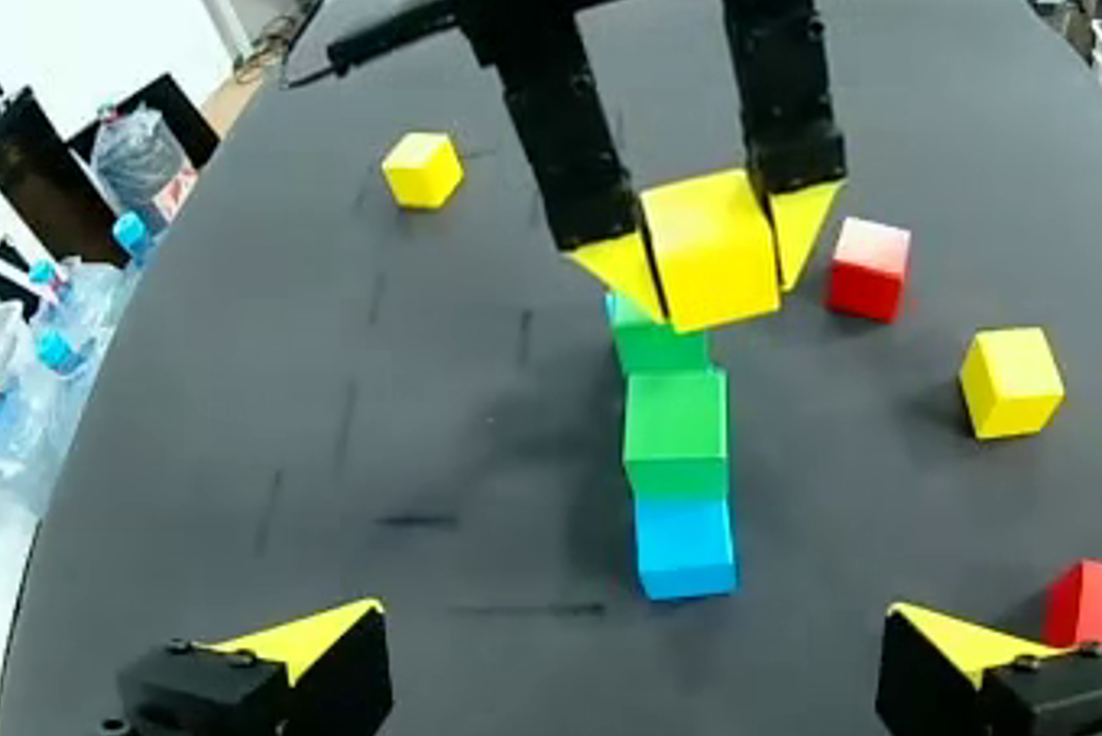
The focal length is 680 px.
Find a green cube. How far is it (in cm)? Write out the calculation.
Pixel: (675, 439)
Edges: (675, 374), (675, 497)
Span in pixels = 497 - 374 = 123 px
Actual span ≈ 3.7 cm
Distance = focal length × actual span / span in pixels = 680 × 3.7 / 123 = 20.5 cm
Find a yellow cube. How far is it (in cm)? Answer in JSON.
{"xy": [1012, 390], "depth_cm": 21.7}
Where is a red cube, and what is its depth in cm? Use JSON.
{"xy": [870, 267], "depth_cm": 26.0}
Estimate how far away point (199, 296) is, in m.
0.37
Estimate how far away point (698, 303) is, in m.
0.18
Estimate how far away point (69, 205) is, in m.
1.29
